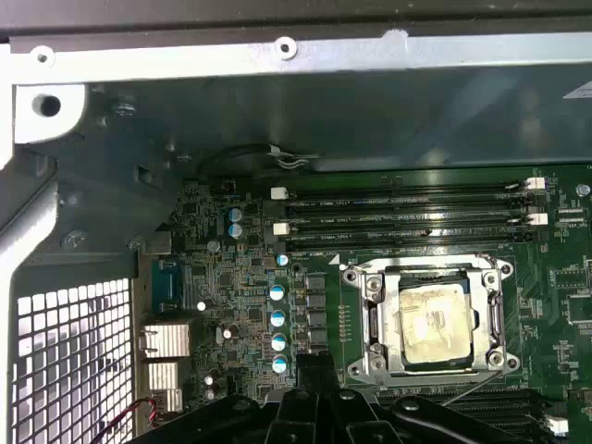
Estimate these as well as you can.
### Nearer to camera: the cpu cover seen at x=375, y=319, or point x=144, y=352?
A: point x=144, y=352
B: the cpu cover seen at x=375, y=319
A

